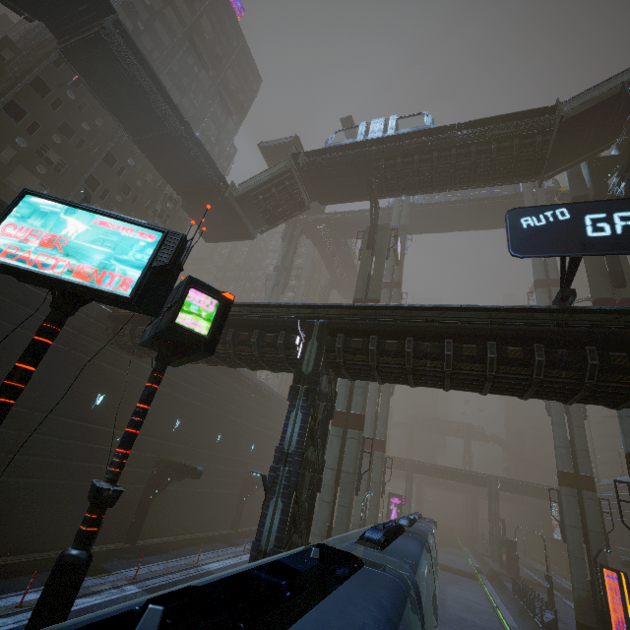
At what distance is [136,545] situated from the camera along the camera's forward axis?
19344 millimetres

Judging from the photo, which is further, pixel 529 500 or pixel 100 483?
pixel 529 500

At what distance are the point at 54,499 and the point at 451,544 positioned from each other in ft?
257

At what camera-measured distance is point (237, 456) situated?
99.6 ft

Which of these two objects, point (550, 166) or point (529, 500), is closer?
point (550, 166)

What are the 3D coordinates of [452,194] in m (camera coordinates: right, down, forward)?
(20.64, -18.12, 47.34)

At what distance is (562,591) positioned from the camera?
3750 centimetres

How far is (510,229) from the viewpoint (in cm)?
993

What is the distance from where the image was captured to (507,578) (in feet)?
123

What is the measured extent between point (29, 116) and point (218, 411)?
26.0m

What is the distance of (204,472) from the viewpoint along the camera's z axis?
84.6 ft

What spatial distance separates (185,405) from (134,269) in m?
21.0

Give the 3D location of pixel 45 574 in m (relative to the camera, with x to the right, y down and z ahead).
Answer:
(-11.46, 11.05, 13.41)

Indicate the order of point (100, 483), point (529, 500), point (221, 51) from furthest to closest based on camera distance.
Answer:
1. point (529, 500)
2. point (221, 51)
3. point (100, 483)

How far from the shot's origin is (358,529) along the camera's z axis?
87.7 feet

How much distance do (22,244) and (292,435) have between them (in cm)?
980

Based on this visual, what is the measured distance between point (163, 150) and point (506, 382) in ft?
92.3

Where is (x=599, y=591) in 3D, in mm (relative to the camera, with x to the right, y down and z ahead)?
(17472, 16929, 19312)

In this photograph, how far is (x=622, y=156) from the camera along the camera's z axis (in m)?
23.1

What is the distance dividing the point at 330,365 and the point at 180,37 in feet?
147

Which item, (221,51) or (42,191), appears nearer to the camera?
(42,191)

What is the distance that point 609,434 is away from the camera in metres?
74.6

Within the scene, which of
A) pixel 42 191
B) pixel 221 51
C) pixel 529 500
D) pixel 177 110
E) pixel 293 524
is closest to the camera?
pixel 293 524
